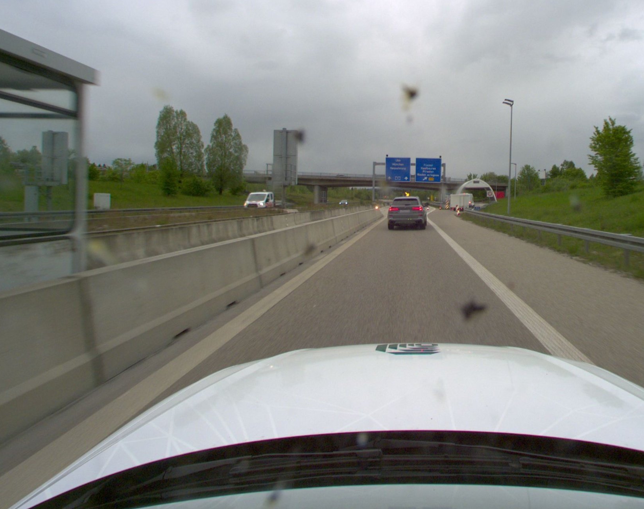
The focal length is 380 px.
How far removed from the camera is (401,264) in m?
9.01

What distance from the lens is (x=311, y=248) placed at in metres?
10.7

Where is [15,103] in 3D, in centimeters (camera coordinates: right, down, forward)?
(-241, -123, 353)

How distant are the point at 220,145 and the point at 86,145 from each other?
69.4 m

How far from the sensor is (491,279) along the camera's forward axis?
6876 millimetres

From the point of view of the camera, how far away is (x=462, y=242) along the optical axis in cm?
1300

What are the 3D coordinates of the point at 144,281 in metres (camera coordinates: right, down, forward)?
(-1.75, 0.24, 4.48)

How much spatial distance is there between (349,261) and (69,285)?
22.1 feet

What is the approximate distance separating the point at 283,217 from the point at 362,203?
38372 millimetres

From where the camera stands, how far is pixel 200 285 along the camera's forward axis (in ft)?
18.1

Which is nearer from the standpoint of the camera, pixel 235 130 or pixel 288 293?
pixel 288 293

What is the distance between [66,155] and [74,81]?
27.0m

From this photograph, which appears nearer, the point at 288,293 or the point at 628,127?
the point at 288,293

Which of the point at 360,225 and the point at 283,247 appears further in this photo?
the point at 360,225

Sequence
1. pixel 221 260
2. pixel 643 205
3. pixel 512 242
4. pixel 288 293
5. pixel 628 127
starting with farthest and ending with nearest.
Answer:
pixel 628 127 → pixel 643 205 → pixel 512 242 → pixel 288 293 → pixel 221 260

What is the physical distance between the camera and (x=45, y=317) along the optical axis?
3.41 meters

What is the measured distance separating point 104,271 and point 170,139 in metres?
65.4

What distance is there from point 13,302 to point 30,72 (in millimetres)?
1875

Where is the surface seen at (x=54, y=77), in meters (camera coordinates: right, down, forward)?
(-2.33, -1.59, 3.80)

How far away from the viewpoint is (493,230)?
18.2 meters

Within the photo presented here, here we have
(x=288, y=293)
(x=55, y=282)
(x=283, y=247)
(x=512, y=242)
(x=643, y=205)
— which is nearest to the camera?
(x=55, y=282)

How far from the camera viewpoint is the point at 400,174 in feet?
251

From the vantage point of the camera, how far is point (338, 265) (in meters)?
9.30
